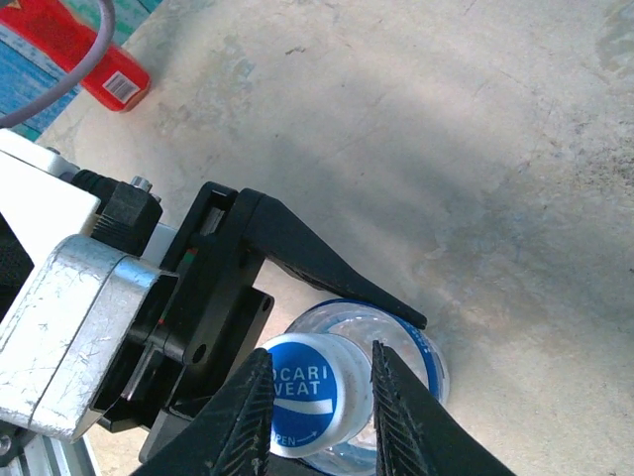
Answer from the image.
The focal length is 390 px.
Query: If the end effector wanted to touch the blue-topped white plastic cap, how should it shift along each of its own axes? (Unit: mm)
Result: left by 0 / down by 6 / back by 7
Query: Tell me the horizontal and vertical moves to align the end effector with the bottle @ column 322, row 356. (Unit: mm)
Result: left by 0 / up by 2
